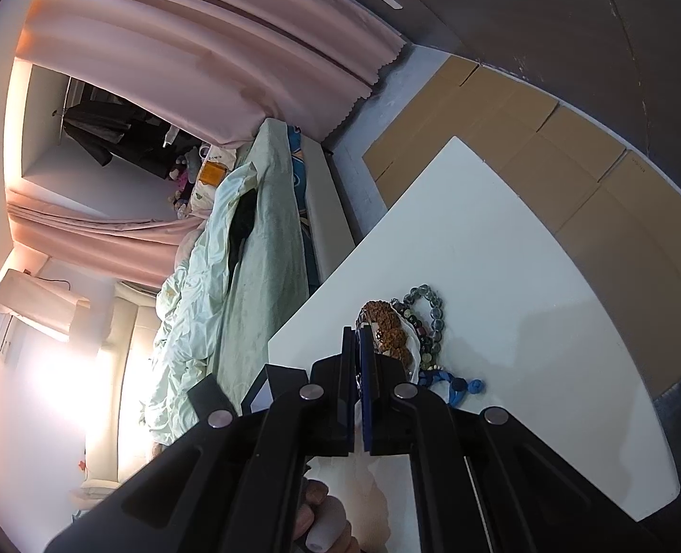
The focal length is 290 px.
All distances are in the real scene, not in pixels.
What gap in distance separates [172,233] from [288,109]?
123.0cm

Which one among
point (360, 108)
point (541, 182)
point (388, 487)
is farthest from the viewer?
point (360, 108)

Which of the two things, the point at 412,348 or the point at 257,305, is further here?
the point at 257,305

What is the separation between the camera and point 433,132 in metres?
0.972

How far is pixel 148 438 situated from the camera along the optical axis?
1125 mm

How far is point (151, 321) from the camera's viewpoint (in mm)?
2232

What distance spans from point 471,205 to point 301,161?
1113 mm

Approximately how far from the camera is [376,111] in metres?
1.390

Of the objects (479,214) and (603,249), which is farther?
(603,249)

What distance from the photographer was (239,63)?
112.5cm

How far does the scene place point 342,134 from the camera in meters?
1.644

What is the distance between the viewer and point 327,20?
1.047 meters

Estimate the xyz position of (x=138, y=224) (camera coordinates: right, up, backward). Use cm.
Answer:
(-151.7, 36.2, -178.0)

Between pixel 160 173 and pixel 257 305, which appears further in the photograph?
pixel 160 173

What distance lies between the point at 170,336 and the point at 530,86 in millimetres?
1829

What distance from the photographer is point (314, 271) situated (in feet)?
2.696

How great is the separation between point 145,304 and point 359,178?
88.67 inches

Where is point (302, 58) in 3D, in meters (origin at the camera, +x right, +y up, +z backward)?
(-0.209, 1.103, -1.179)

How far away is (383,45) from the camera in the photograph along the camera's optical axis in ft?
3.928

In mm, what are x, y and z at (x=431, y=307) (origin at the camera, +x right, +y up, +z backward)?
(78, -27, -242)

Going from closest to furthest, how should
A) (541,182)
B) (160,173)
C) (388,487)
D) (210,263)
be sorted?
(388,487) → (541,182) → (210,263) → (160,173)

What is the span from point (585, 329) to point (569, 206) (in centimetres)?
56.7

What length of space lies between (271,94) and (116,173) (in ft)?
5.836
